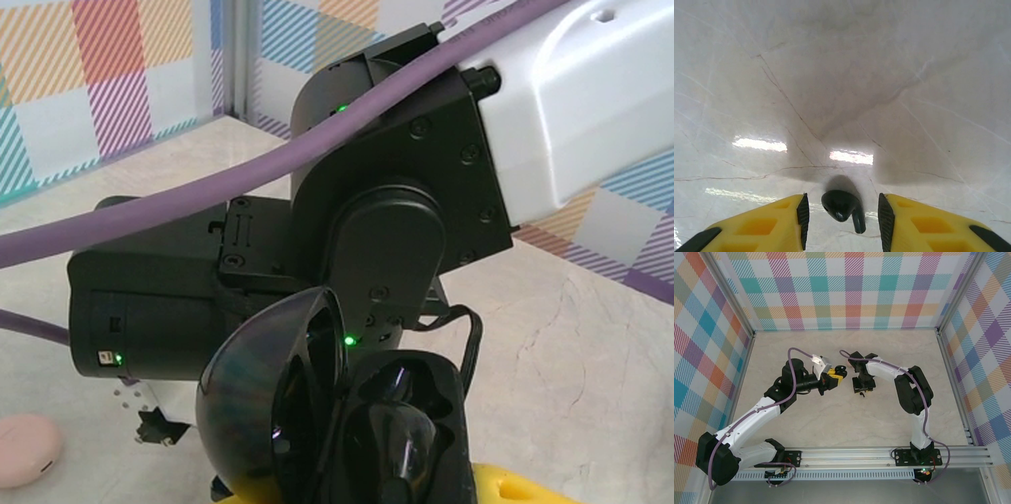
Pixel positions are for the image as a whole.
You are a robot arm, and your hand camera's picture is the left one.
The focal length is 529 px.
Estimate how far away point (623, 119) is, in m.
0.16
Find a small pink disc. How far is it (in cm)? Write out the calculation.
Position in the image: (15, 449)
Edge pixels: (16, 414), (16, 487)
Size in pixels = 487 - 414 = 73 px
Physical size: about 4.8 cm
Distance = focal length * physical size / size in pixels = 529 * 4.8 / 73 = 34.8 cm
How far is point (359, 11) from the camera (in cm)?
69.9
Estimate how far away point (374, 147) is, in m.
0.14
